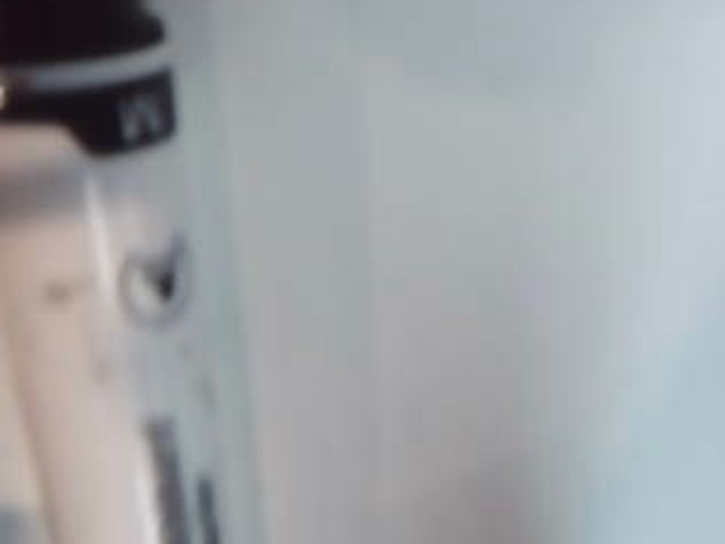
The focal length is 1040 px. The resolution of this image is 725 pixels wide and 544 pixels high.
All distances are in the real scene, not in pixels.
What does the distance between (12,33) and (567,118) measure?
42mm

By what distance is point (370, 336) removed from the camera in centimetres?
9.2

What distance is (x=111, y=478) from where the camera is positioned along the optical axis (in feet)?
0.276

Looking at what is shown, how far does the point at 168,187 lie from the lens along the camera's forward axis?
7.9 cm

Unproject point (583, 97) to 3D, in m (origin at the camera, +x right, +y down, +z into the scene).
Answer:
(0.017, -0.013, 0.082)

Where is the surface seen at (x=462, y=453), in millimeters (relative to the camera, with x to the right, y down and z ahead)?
(9, 17, 97)

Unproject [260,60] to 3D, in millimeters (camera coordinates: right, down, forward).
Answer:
(-8, -16, 82)

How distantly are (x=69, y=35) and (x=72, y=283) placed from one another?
18mm

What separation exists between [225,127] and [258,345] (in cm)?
2.0

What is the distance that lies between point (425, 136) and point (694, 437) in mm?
38

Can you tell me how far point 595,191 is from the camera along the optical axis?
8.6 centimetres

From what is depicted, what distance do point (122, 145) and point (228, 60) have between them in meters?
0.012

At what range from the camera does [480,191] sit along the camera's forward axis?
8.6 centimetres

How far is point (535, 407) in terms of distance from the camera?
0.094 m

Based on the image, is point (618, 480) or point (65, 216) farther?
point (618, 480)

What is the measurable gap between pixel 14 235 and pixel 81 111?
1.1 cm

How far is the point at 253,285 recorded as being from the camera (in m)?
0.091

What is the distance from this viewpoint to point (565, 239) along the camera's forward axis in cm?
8.7

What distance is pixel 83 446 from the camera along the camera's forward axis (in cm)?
8.3
